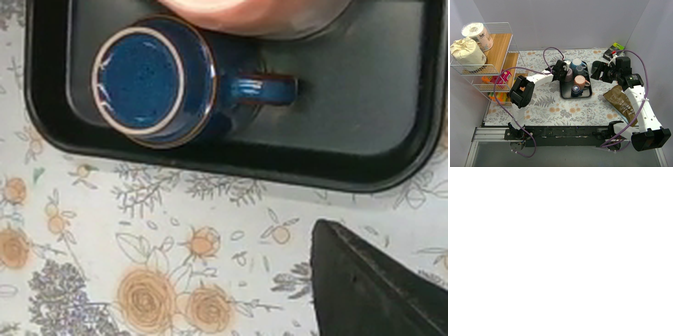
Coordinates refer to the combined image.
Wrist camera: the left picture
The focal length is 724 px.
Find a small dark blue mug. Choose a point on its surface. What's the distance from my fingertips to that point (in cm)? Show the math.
Where the fingertips would meet: pixel (148, 235), depth: about 14.9 cm
Small dark blue mug: pixel (154, 80), depth: about 33.0 cm
Ahead = object depth - fingertip depth = 33.0 - 14.9 = 18.1 cm
Right of the fingertips: about 0.1 cm
Down from the fingertips: about -4.8 cm
Straight-line distance = sqrt(ahead^2 + right^2 + down^2) = sqrt(18.1^2 + 0.1^2 + (-4.8)^2) = 18.7 cm
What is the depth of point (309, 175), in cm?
35.9
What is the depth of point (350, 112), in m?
0.365
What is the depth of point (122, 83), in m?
0.339
